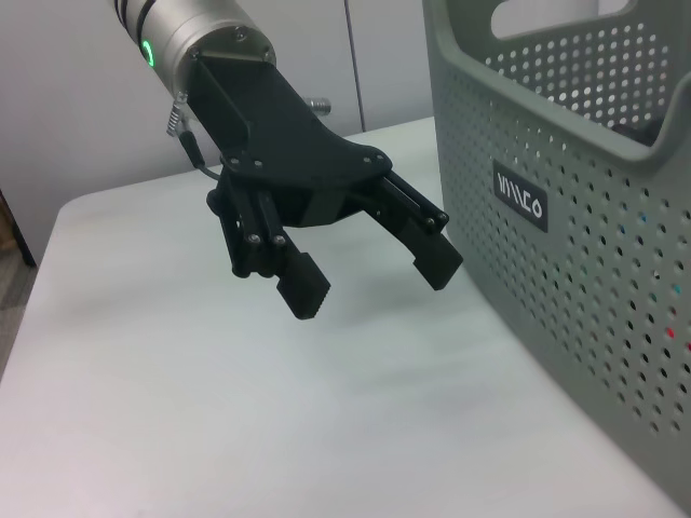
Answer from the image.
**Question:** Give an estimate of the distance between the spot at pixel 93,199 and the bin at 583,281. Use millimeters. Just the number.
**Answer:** 518

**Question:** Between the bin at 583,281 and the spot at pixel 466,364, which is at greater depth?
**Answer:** spot at pixel 466,364

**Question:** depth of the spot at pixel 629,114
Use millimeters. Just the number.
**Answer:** 518

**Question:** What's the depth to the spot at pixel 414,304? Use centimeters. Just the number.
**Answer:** 42.5

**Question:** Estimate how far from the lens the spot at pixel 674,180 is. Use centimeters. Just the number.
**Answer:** 21.7

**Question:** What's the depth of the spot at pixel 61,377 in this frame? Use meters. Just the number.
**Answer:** 0.417

